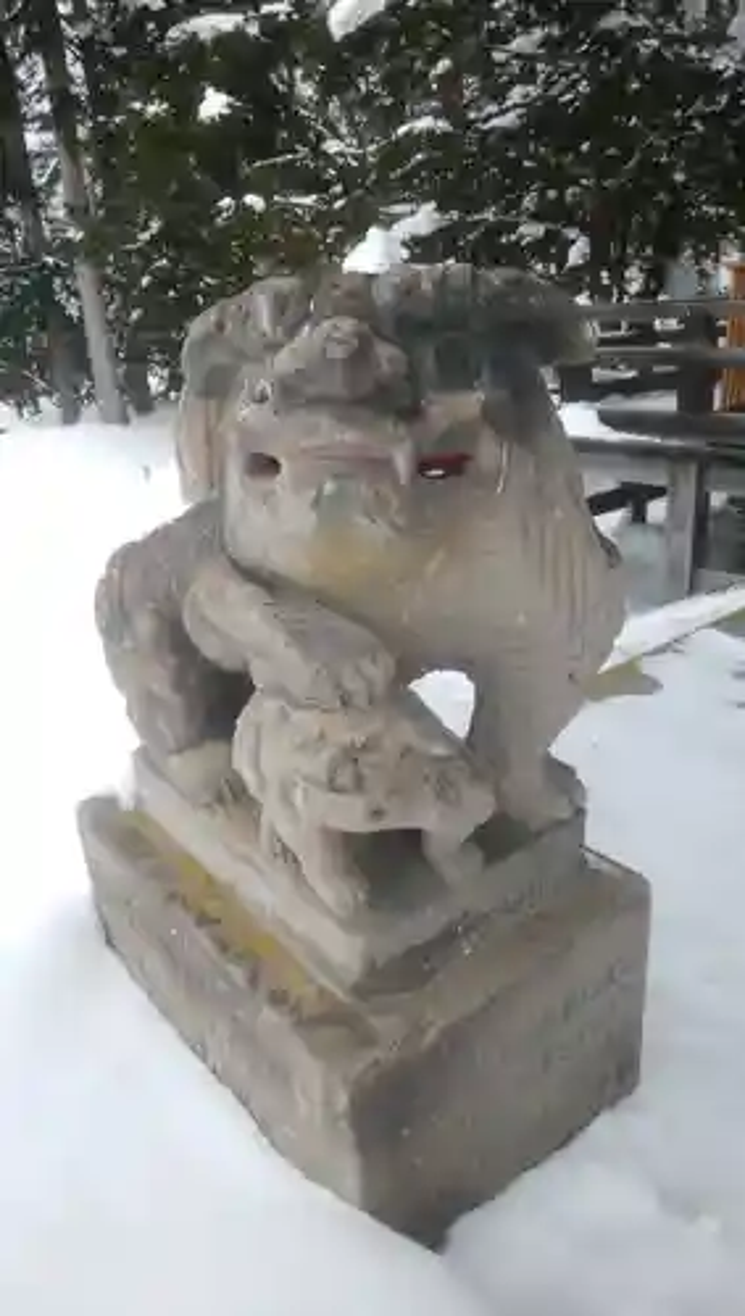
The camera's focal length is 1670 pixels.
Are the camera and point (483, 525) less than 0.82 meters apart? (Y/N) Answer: N.
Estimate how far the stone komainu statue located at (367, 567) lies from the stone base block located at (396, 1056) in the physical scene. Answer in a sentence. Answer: Taking depth into account, the stone base block located at (396, 1056) and the stone komainu statue located at (367, 567) are 0.51 meters apart.
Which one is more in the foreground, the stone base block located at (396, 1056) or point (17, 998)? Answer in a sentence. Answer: For the stone base block located at (396, 1056) versus point (17, 998), closer to the camera is the stone base block located at (396, 1056).
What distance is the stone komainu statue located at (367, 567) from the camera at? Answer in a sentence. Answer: The stone komainu statue located at (367, 567) has a depth from the camera of 1.64 meters.
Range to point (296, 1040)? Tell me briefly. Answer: The picture puts point (296, 1040) at a depth of 1.74 meters.
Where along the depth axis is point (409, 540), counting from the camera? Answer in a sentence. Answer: In this image, the depth of point (409, 540) is roughly 1.62 meters.
